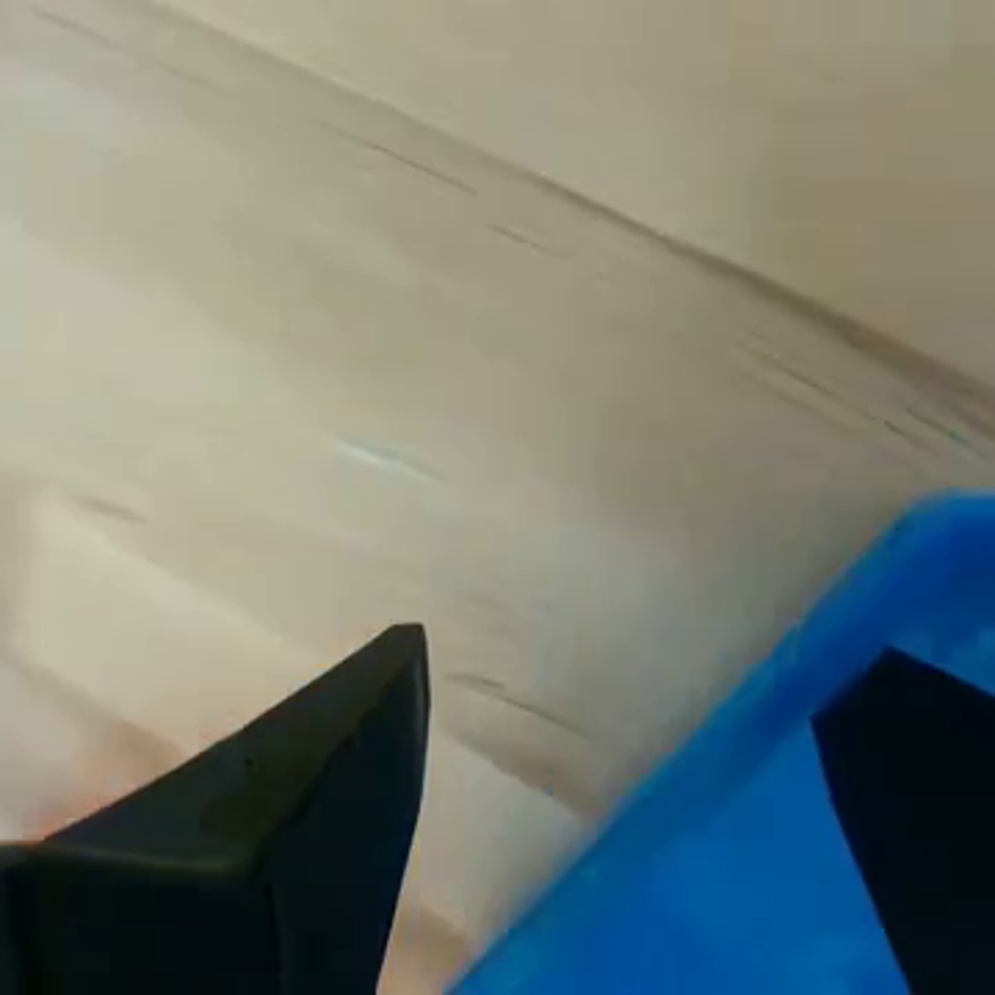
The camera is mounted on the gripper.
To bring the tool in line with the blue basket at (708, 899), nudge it right.
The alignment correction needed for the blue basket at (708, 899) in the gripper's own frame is 0.017 m to the right and 0.058 m down.
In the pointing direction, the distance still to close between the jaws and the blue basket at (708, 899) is 0.020 m.
